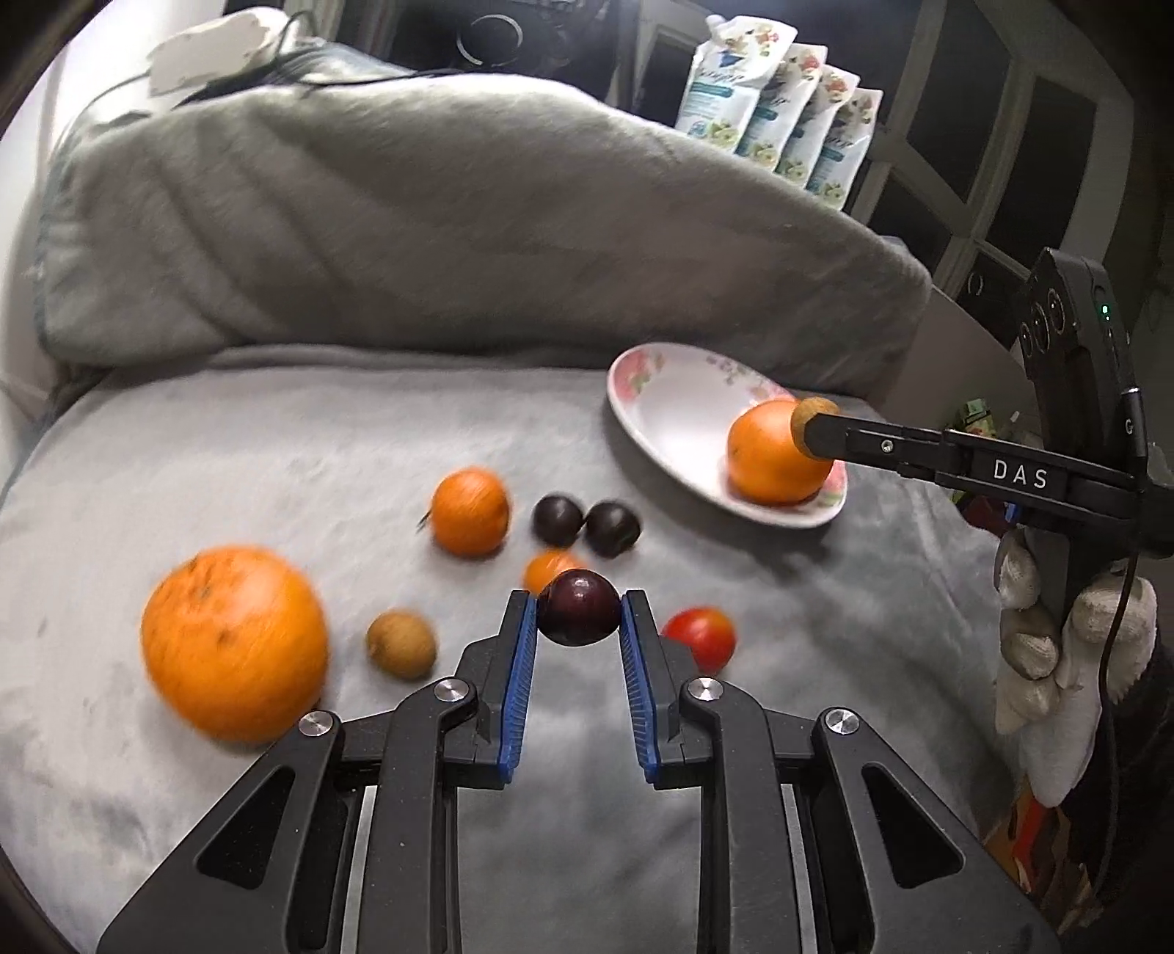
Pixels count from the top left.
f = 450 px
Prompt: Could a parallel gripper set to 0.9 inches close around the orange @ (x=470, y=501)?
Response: No

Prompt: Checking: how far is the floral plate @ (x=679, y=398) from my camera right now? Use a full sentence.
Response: The camera is separated from the floral plate @ (x=679, y=398) by 12.6 inches.

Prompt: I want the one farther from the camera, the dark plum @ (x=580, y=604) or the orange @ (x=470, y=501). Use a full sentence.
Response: Of the pair the dark plum @ (x=580, y=604) and the orange @ (x=470, y=501), the one farther out is the orange.

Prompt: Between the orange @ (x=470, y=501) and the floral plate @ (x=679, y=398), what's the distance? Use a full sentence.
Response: The segment joining the orange @ (x=470, y=501) and the floral plate @ (x=679, y=398) has a length of 7.7 inches.

